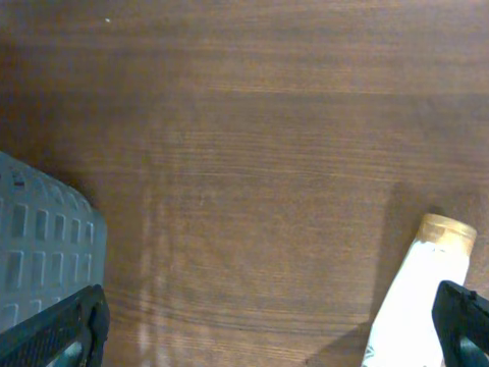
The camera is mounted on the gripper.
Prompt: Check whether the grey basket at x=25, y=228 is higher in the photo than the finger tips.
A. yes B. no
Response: A

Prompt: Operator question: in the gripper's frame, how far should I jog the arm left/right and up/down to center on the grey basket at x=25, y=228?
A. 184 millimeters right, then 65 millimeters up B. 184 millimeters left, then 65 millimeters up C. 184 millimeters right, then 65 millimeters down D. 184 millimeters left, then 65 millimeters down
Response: D

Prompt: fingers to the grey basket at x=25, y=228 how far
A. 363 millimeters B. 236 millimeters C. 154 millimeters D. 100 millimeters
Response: B

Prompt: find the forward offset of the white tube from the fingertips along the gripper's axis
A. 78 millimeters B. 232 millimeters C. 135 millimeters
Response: C

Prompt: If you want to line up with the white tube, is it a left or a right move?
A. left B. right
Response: B

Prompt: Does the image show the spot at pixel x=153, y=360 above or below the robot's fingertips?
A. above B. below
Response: B

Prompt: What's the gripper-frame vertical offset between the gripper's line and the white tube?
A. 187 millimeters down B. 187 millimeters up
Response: A

